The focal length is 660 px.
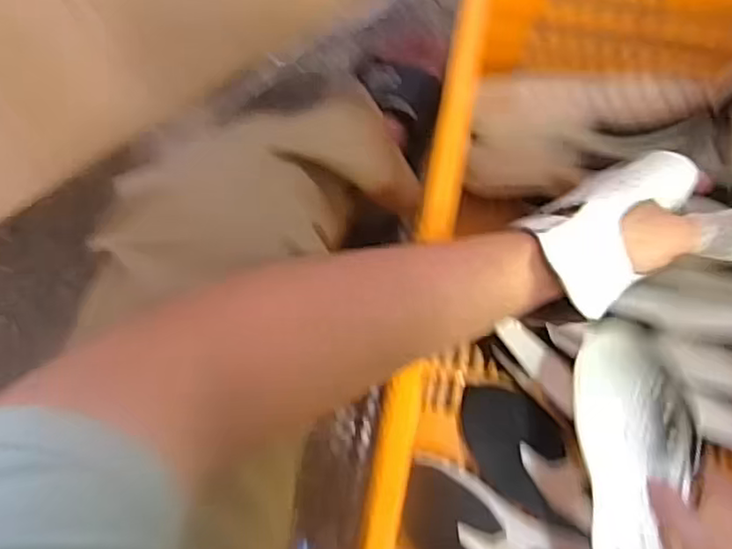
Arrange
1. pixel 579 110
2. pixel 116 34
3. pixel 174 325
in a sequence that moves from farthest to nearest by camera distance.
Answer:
1. pixel 579 110
2. pixel 116 34
3. pixel 174 325

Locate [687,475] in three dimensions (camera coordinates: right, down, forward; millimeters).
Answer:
(285, 178, 587)

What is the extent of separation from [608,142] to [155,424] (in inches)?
23.83

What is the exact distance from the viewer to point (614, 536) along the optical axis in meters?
0.602

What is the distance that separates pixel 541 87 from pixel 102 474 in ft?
2.151

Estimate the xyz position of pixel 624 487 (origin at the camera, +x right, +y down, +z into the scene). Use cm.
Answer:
(23.7, 19.5, 60.8)

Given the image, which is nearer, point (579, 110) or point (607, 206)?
point (607, 206)

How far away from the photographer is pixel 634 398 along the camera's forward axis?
61.6cm

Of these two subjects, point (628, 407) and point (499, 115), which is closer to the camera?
point (628, 407)

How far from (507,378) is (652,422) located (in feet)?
0.851

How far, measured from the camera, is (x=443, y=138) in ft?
1.590

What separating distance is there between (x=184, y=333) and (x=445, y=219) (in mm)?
236

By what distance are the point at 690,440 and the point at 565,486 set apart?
0.219 m

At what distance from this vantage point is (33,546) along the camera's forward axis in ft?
0.636

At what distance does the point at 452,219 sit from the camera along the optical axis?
48.2 cm

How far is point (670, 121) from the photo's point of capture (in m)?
0.706

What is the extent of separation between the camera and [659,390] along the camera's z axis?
607 millimetres

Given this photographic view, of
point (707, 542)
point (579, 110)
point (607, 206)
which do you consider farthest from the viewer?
point (579, 110)

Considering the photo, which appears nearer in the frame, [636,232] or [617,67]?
[636,232]

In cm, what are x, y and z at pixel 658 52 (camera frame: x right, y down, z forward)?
(30.7, -23.4, 68.8)

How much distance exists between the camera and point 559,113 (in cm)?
74.1

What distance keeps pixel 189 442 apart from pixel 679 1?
0.567 m

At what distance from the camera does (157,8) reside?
46.1 centimetres
